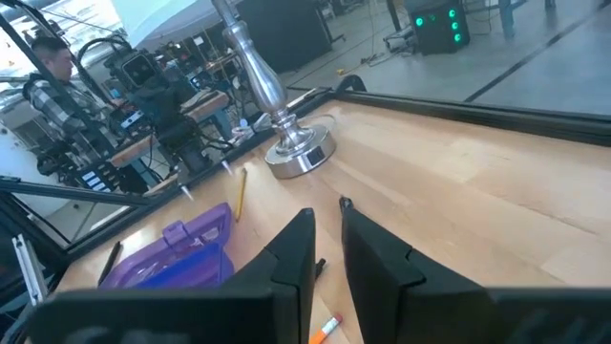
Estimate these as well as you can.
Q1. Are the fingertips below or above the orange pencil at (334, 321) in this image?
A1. Above

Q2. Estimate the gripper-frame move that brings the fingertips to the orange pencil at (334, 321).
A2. Right: 1.4 cm; down: 15.3 cm; forward: 10.1 cm

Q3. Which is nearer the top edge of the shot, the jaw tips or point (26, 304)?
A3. The jaw tips

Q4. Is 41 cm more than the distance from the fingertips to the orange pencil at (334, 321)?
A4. Yes

